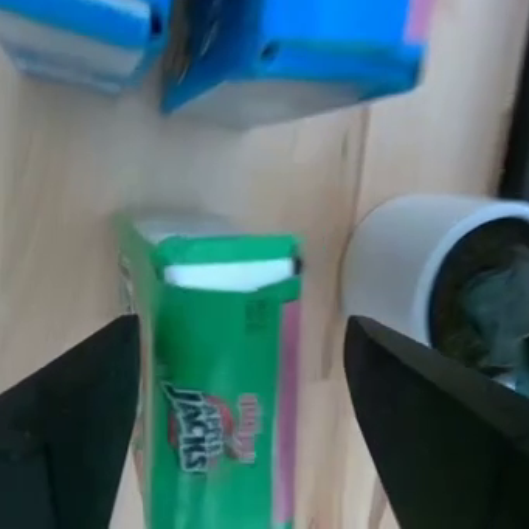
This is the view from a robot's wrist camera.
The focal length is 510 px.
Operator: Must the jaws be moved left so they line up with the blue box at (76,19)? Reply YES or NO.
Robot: YES.
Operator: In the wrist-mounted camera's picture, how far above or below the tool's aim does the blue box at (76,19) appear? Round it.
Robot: Just 6 cm up.
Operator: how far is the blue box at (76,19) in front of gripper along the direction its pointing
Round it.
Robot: I'd say 1 cm.
